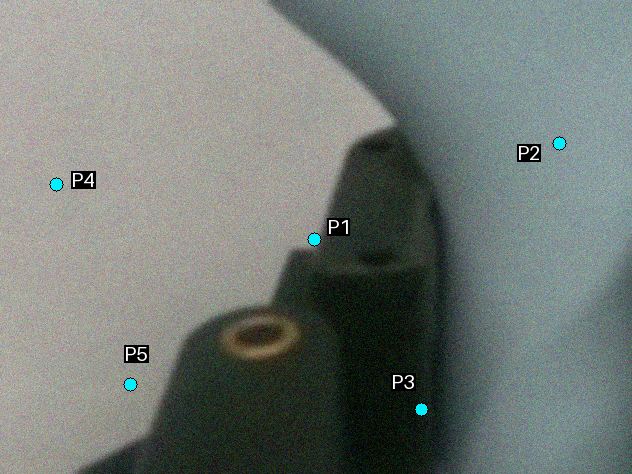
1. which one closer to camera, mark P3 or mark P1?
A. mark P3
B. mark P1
A
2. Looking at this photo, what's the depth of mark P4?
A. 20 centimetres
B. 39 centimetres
A
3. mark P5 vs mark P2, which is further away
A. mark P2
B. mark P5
B
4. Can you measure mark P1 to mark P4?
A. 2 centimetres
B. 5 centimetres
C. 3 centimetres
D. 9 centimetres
B
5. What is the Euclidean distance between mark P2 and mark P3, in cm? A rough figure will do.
3 centimetres
